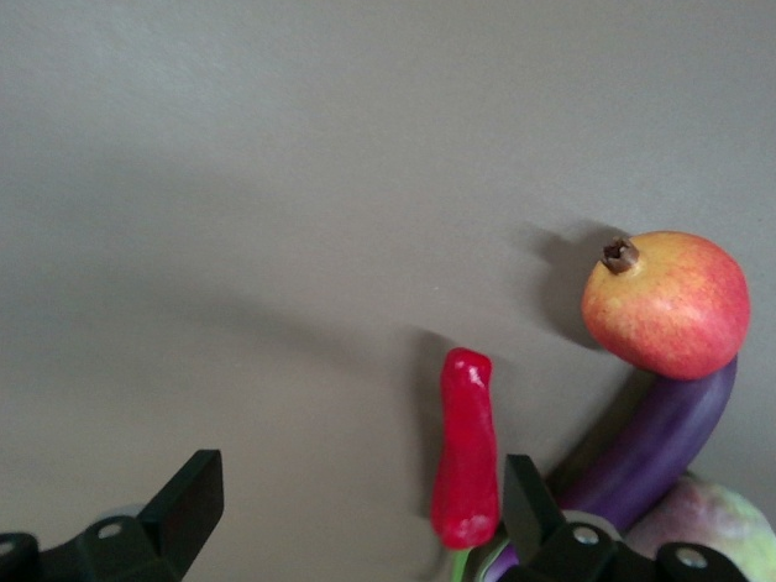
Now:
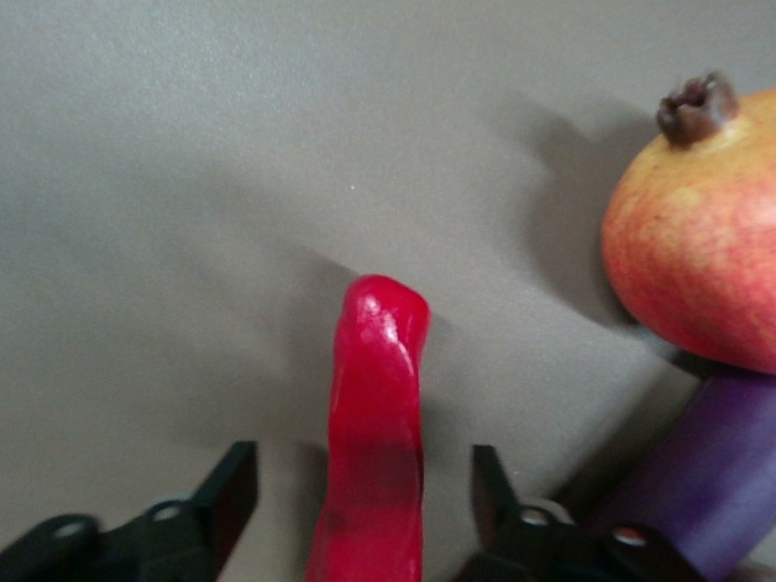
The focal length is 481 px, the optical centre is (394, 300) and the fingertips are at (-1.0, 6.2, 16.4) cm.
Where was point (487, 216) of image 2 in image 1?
[516, 294]
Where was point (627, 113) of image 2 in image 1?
[594, 226]
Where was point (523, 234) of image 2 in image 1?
[538, 302]
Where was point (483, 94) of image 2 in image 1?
[506, 227]
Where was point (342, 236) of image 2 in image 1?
[432, 316]
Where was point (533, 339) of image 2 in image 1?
[551, 361]
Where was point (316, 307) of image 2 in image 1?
[422, 356]
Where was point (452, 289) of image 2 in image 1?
[500, 337]
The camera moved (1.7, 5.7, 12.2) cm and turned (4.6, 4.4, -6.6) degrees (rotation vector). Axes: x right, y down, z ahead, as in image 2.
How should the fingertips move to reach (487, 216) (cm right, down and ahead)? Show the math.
Same point in image 1: (516, 294)
Lens distortion: small
Without the rotation = (516, 294) rotated by (-4.6, -4.4, 6.6) degrees = (475, 344)
Parallax in y = 344 − 216 = 128 px
Pixels from centre = 344 − 300 = 44 px
Depth = (focal length × move down − pixels from centre × move ahead) / parallax = (481 × 5.7 − 44 × 12.2) / 128 = (2741.7 − 536.8) / 128 = 2204.9 / 128 = 17.2 cm
Right of the camera = (x − centre x) × depth / focal length = (487 − 394) × 17.2 / 481 = 3.3 cm
Down from the camera = (y − centre y) × depth / focal length = (216 − 300) × 17.2 / 481 = -3.0 cm
From the fingertips = (right, down, depth) − fingertips = (3.3, -3.0, 17.2) − (-1.0, 6.2, 16.4) = (4.3, -9.2, 0.8) cm
Between the fingers? no
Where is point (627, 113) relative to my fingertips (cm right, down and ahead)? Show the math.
Same point in image 1: (594, 226)
Lens distortion: small
Without the rotation = (594, 226) rotated by (-4.6, -4.4, 6.6) degrees = (555, 287)
Parallax in y = 287 − 113 = 174 px
Pixels from centre = 287 − 300 = -13 px
Depth = (focal length × move down − pixels from centre × move ahead) / parallax = (481 × 5.7 − (-13) × 12.2) / 174 = (2741.7 − (-158.6)) / 174 = 2900.3 / 174 = 16.7 cm
Right of the camera ≈ 8.2 cm
Down from the camera ≈ -6.6 cm
From the fingertips = (right, down, depth) − fingertips = (8.2, -6.6, 16.7) − (-1.0, 6.2, 16.4) = (9.2, -12.8, 0.3) cm
Between the fingers? no
